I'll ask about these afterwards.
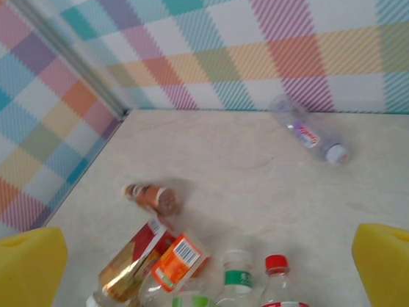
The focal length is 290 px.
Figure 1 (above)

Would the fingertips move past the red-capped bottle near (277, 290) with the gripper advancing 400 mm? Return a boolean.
True
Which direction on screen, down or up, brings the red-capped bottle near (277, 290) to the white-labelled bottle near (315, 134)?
Up.
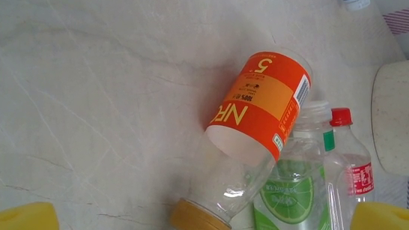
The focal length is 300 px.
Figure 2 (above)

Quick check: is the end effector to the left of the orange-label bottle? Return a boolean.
True
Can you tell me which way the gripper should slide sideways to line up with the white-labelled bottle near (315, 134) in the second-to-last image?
Right.
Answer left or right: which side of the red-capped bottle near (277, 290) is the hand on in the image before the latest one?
Left.
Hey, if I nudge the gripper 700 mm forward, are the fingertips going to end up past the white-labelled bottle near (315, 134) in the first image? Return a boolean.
True
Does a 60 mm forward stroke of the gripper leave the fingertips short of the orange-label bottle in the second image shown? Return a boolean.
True
